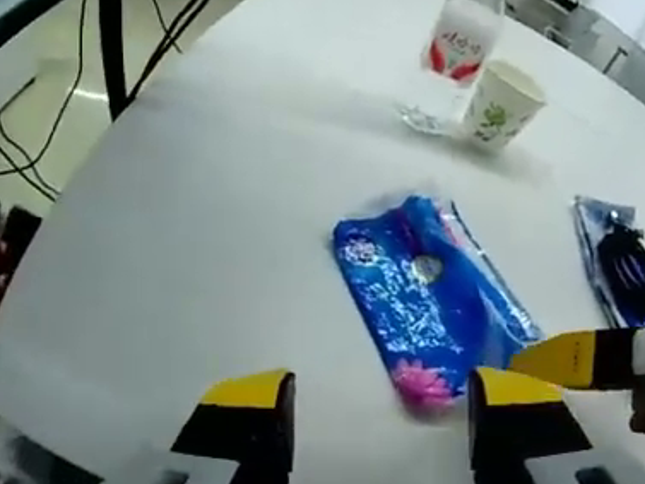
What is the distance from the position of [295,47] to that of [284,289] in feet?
0.98

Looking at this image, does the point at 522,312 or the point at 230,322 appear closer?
the point at 230,322

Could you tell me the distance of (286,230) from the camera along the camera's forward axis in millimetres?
232

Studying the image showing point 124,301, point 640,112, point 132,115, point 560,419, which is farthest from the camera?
point 640,112

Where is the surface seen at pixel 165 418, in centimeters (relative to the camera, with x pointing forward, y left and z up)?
(15.4, 8.1, -8.7)

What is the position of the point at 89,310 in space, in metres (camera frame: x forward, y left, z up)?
(0.172, 0.133, -0.040)

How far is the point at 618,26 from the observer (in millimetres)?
2284

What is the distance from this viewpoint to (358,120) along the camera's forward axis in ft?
1.03

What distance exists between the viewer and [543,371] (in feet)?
0.48

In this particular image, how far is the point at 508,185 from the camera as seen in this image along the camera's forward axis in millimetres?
316

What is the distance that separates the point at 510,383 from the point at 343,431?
110 millimetres

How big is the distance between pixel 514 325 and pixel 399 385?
8.8cm

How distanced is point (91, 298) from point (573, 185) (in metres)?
0.48

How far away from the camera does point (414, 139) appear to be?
12.52 inches

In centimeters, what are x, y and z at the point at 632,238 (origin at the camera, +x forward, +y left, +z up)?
(28.4, -32.8, -0.3)

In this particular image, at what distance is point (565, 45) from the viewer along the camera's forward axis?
2.23 meters

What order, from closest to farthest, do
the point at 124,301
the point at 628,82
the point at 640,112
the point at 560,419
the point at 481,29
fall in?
the point at 560,419 → the point at 124,301 → the point at 481,29 → the point at 640,112 → the point at 628,82

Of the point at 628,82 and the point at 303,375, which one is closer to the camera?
the point at 303,375

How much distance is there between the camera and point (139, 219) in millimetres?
211

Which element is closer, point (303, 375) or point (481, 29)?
point (303, 375)

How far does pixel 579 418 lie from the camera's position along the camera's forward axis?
0.19 m

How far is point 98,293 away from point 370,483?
0.18m

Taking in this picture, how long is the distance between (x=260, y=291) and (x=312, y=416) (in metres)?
0.07
